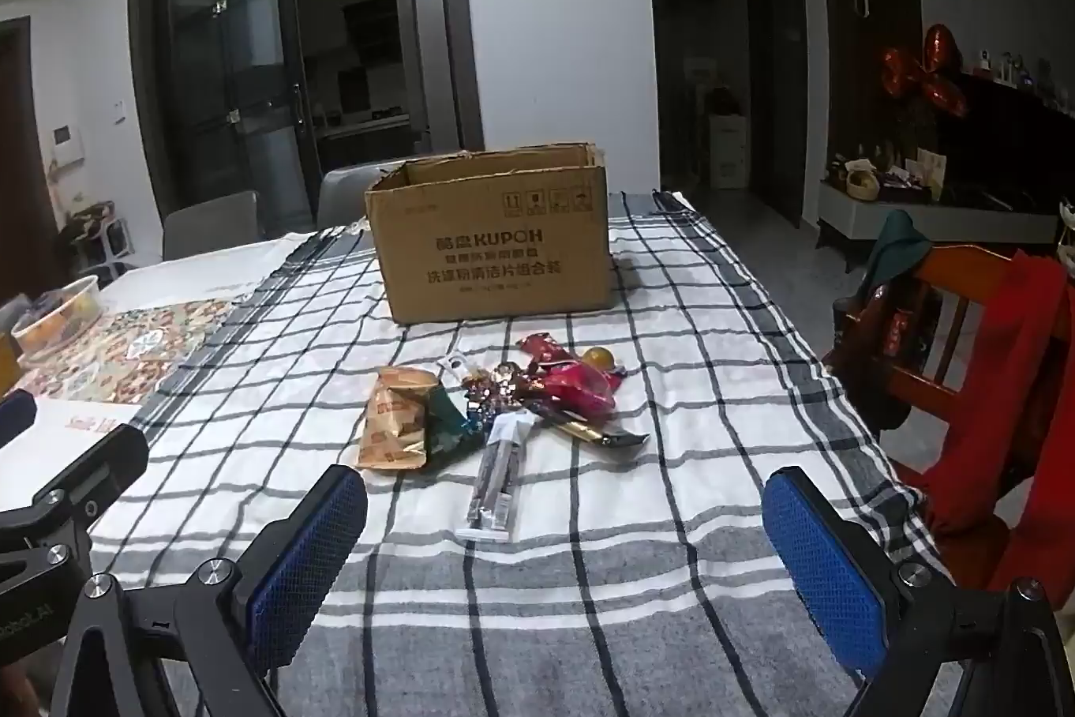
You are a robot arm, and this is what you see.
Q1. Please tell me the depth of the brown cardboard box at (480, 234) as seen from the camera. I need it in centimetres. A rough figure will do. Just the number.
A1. 45

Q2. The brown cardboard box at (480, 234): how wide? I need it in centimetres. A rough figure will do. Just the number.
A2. 23

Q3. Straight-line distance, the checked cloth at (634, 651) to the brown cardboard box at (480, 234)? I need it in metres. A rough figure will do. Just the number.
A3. 0.37

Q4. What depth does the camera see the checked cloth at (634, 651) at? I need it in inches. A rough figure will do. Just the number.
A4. 8

